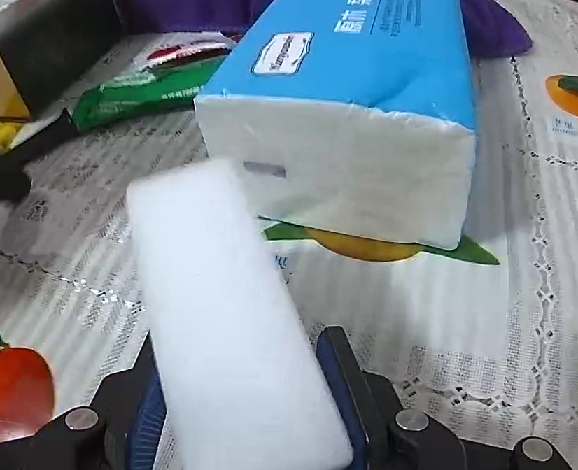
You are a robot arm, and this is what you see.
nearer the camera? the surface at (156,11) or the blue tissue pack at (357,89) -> The blue tissue pack at (357,89).
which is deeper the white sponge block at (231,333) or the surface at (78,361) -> The surface at (78,361).
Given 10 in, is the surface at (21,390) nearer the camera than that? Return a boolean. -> True
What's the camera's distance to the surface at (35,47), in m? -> 0.218 m.
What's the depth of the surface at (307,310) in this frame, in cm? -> 13.8 cm.
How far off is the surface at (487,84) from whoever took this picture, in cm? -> 21.3 cm.
